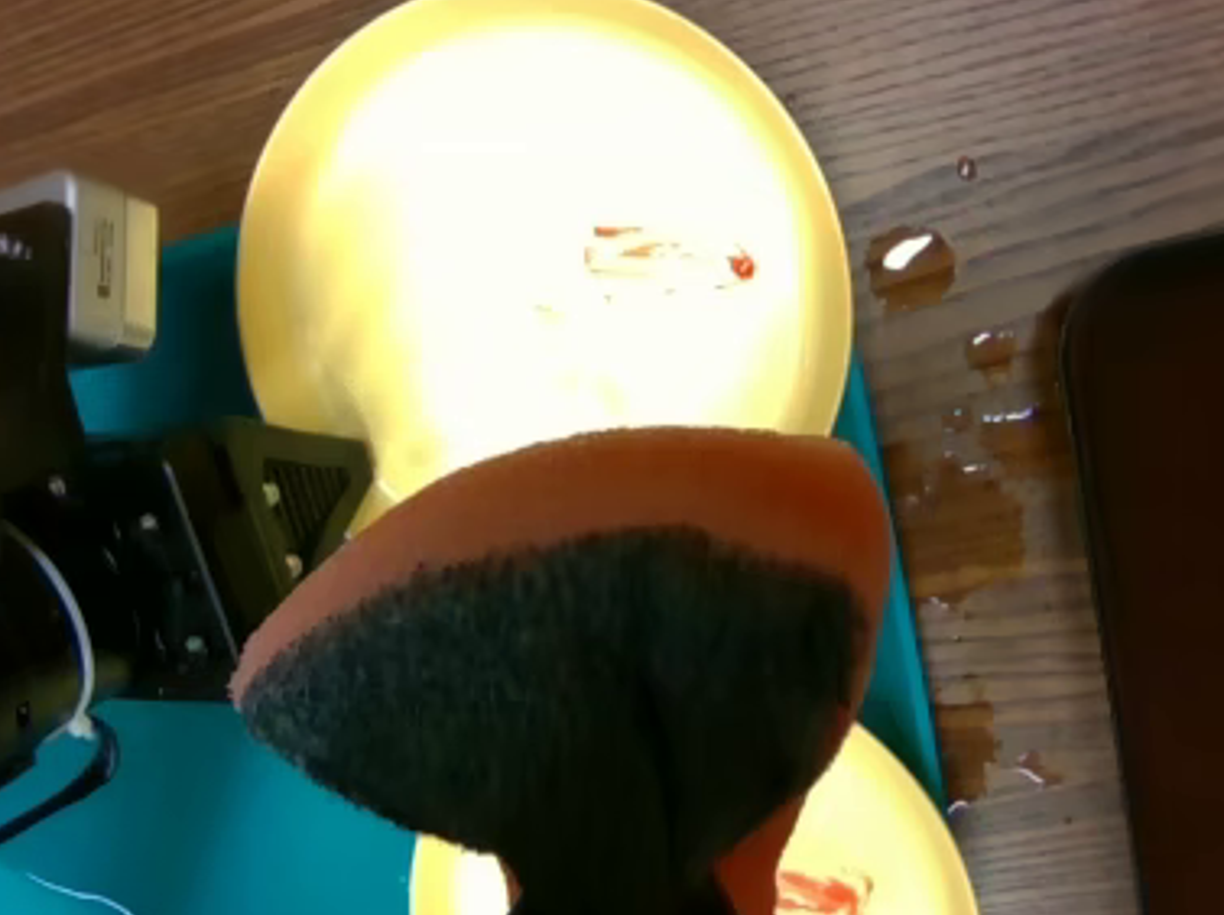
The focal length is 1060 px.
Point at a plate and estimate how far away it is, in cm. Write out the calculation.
Location: (547, 244)
Edges: (238, 286), (818, 175)
Span in the image = √((818 − 238)² + (286 − 175)²) = 591 px
Physical span ≈ 17.4 cm
Depth = focal length × physical span ÷ span in the image = 1060 × 17.4 ÷ 591 = 31.2 cm
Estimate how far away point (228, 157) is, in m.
0.353
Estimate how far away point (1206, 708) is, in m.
0.313
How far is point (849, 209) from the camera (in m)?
0.312
